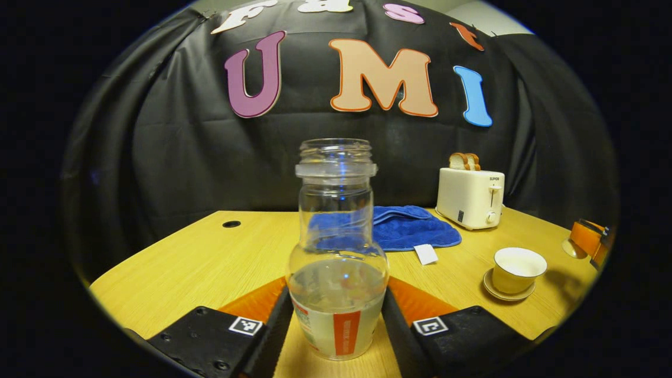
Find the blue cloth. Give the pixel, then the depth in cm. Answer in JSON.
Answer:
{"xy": [414, 230], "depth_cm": 36.4}

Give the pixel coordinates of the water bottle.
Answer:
(338,262)

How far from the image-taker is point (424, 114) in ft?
1.599

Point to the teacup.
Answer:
(517,270)

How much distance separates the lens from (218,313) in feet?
0.209

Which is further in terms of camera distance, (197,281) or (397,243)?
(397,243)

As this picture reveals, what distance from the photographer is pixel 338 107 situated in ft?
1.573

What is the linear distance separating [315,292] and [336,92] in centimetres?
53.6

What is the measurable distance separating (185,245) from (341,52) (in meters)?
0.719

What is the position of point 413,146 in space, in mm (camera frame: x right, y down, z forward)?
(229, -146, 515)

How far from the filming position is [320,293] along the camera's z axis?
0.275 feet

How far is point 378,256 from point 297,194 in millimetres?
483

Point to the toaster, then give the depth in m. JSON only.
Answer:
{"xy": [472, 196], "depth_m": 0.349}

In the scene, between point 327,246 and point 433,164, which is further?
point 433,164

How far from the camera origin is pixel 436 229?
37.0 centimetres

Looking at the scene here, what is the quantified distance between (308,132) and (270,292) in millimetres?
470

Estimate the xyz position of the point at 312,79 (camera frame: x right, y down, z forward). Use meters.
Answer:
(-0.067, -0.360, 0.458)

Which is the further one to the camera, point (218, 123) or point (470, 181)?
point (218, 123)

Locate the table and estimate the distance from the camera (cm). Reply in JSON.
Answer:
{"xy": [208, 262], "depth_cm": 25.9}

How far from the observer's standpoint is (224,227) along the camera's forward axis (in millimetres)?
436

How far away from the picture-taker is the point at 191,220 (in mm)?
530

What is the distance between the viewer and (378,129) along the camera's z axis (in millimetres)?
502
